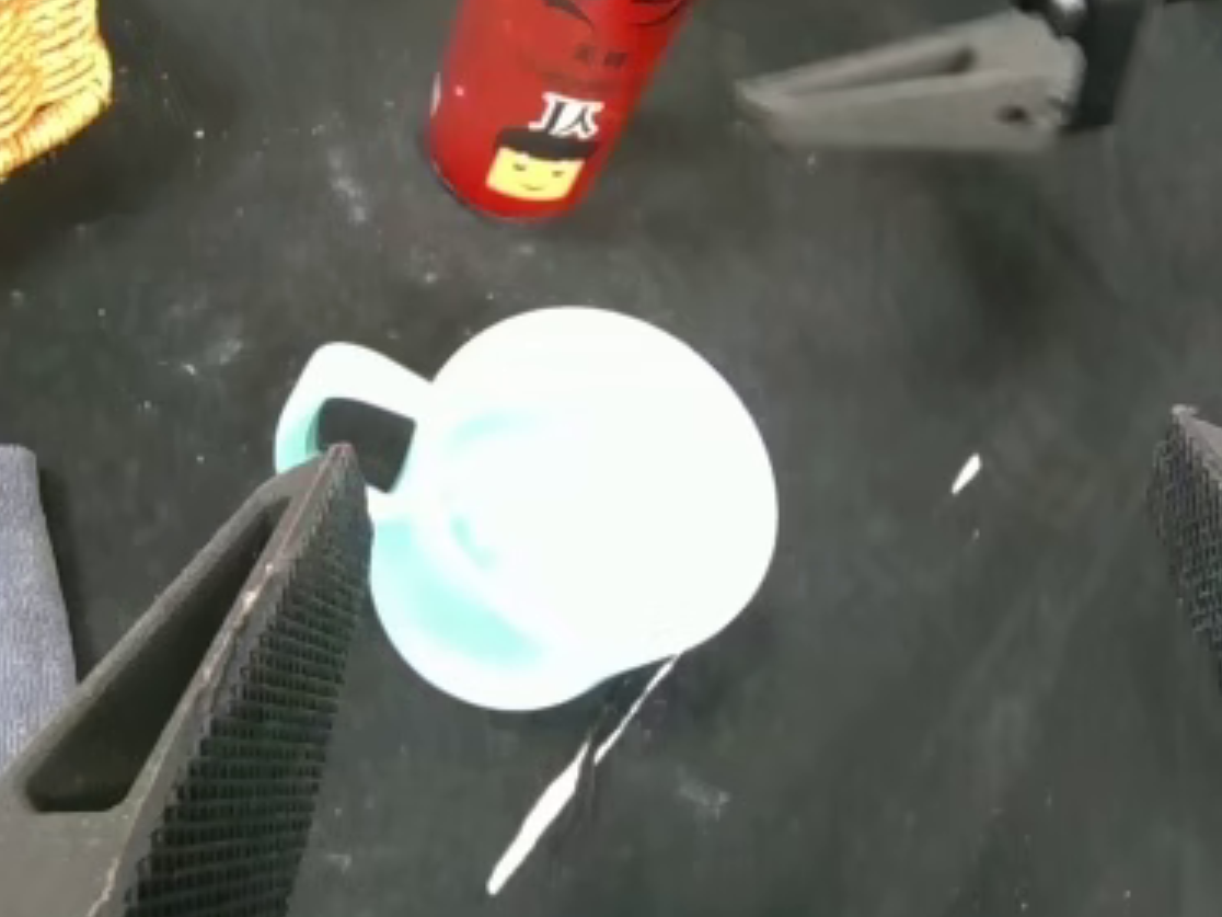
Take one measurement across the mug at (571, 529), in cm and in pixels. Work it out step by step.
Actual size ≈ 7.5 cm
Opposite edges: (455, 353), (658, 661)
Apparent size = √((658 - 455)² + (661 - 353)²) = 369 px
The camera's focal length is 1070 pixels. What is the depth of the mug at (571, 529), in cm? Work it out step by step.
Distance = focal length × actual size / apparent size = 1070 × 7.5 / 369 = 21.7 cm
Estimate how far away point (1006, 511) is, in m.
0.397
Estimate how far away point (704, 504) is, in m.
0.230
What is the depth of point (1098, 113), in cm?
26.3
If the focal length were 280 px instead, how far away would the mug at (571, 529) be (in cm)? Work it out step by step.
Distance = focal length × actual size / apparent size = 280 × 7.5 / 369 = 5.7 cm
